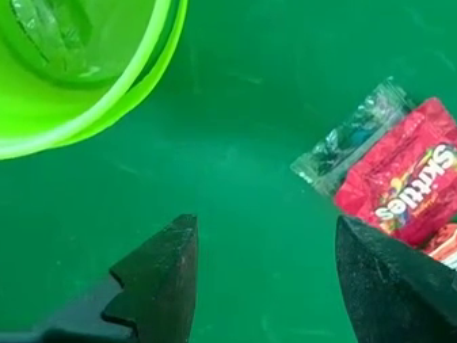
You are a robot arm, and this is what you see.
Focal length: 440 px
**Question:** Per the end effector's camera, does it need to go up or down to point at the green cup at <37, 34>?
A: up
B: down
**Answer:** A: up

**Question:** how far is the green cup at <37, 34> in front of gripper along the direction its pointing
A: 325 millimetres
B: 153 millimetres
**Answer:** B: 153 millimetres

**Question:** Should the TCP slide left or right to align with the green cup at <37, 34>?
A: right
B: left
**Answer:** B: left

